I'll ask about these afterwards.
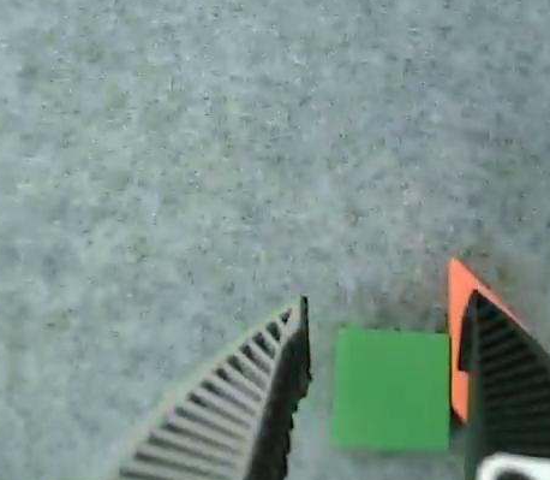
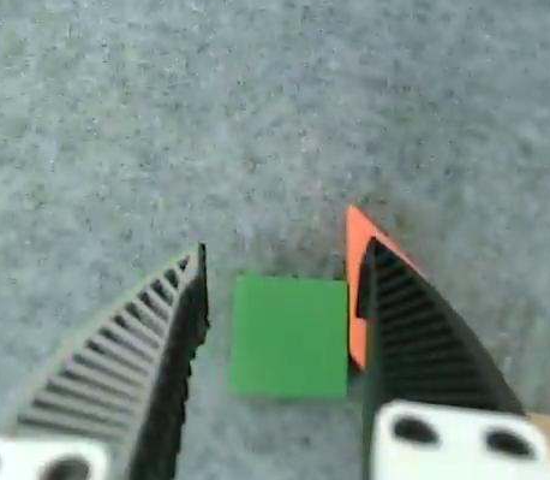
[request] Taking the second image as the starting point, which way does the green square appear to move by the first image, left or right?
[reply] right
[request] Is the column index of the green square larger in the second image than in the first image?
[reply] no
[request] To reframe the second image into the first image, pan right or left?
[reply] left
